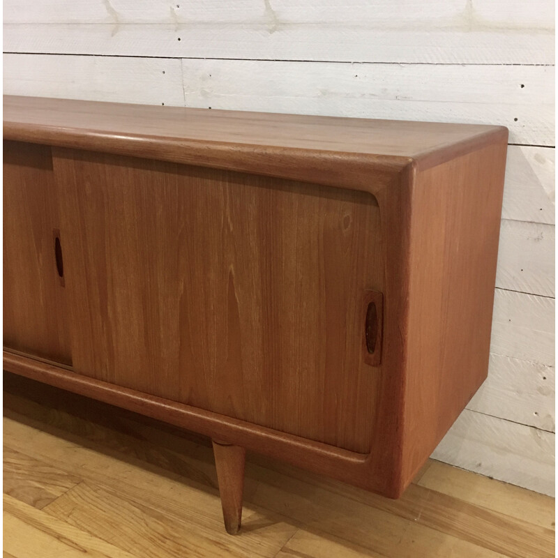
- Please estimate how far the recessed wooden handle @ (x=373, y=327) lies from the tapered wooden leg @ (x=230, y=483). Roughly is fine. Reply in plain English.
- Close to 0.5m.
- What's your best estimate of how long the cabinet side panel @ (x=449, y=295) is? Roughly is fine. Reply in plain English.
- I'd say 0.6m.
- The recessed wooden handle @ (x=373, y=327), the tapered wooden leg @ (x=230, y=483): bigger? Reply in plain English.
- The tapered wooden leg, I'd say.
- Before the grasp: does the tapered wooden leg @ (x=230, y=483) fit within a 0.035m grip aperture?
- No.
